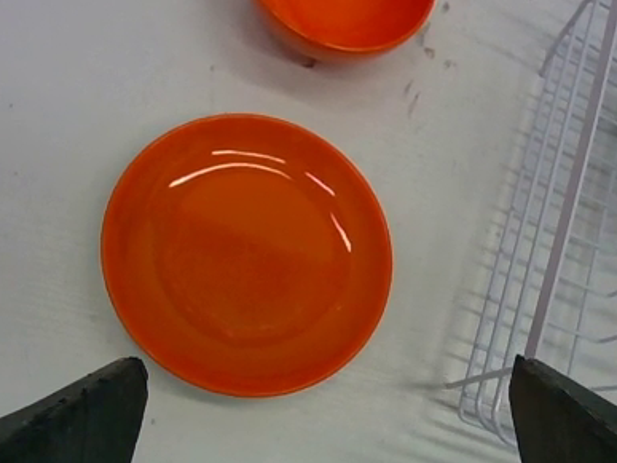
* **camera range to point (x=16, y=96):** 0.35 m
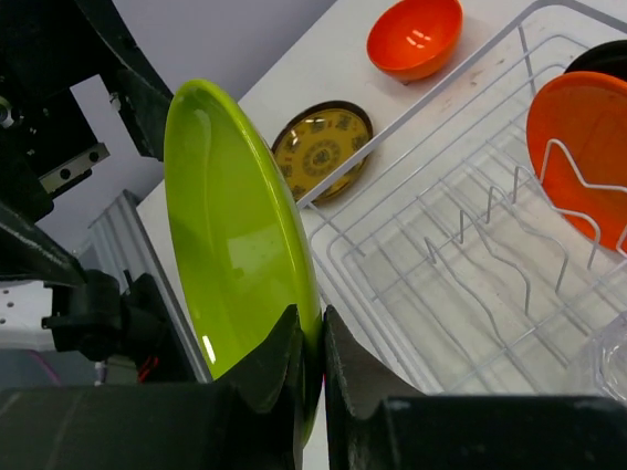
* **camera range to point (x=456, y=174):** 0.46 m
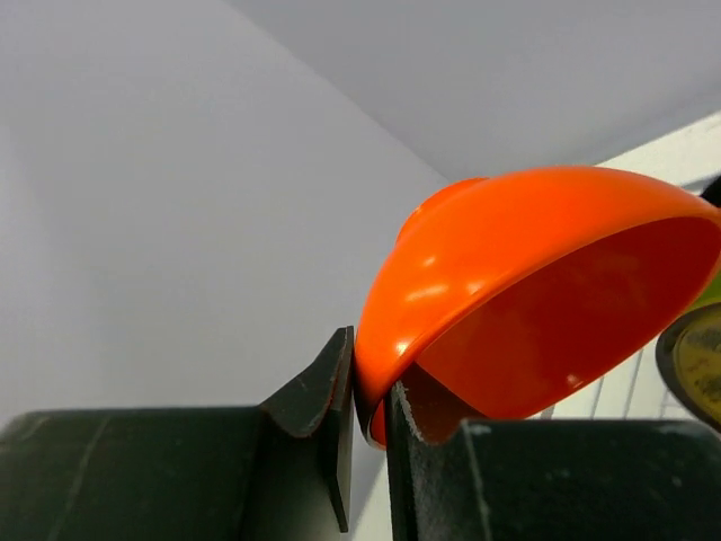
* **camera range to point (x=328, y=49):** 0.68 m
